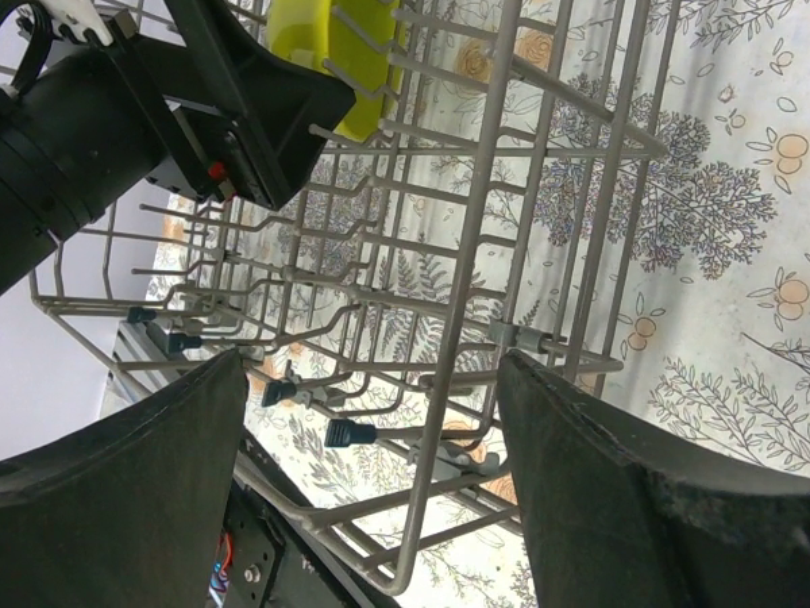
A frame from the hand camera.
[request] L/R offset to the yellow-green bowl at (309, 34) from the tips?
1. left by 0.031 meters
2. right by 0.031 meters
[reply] 1
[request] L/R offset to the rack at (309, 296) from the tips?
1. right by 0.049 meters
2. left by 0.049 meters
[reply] 2
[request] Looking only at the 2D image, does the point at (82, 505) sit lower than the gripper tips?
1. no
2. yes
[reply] 2
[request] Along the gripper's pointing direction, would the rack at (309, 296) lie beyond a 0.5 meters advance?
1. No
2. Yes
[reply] 1
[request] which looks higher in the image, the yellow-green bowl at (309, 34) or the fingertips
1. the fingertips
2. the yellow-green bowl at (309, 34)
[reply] 2
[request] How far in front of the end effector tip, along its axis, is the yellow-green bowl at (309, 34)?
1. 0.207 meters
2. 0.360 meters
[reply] 1
